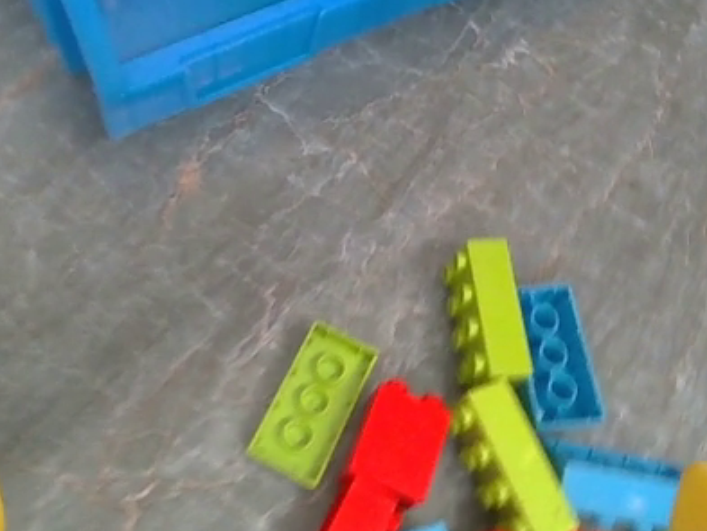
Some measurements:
* **the point at (628,458) distance from viewpoint:** 31 centimeters.
* **point-to-point distance the point at (227,290)–the point at (628,458):** 19 centimeters.
* **the point at (344,206) range from camera:** 36 centimeters.
* **viewer distance to the point at (74,407):** 30 centimeters.
* **the point at (227,290)/the point at (53,528) farther from lens:** The point at (227,290).
* **the point at (294,312) distance from lens:** 33 centimeters.
* **the point at (53,528) to the point at (74,407) dist:** 5 centimeters.
